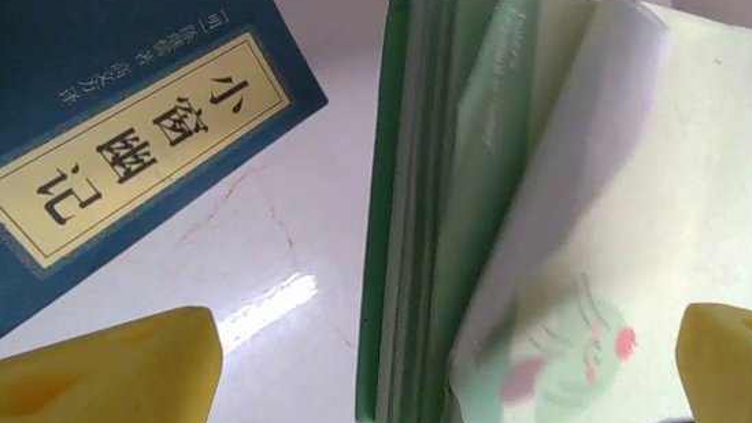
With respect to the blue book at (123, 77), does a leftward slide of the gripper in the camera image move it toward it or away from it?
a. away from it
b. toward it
b
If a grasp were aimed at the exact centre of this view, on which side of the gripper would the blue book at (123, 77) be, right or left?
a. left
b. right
a
